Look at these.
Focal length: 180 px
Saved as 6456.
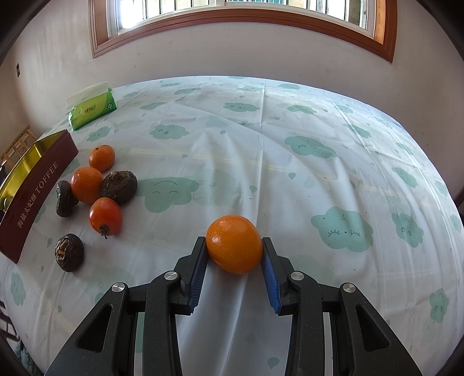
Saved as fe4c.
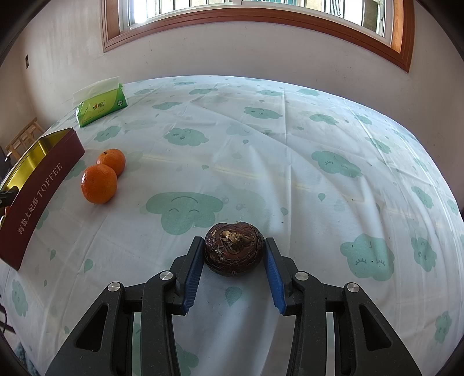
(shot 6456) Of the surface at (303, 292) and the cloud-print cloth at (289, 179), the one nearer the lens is the surface at (303, 292).
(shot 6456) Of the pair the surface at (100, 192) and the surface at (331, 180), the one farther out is the surface at (331, 180).
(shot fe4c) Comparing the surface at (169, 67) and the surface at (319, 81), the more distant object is the surface at (169, 67).
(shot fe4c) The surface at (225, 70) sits twenty-four inches from the camera.
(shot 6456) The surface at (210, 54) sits twenty-three inches from the camera.
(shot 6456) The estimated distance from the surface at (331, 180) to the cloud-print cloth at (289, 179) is two inches.
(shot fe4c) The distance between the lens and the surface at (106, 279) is four inches.
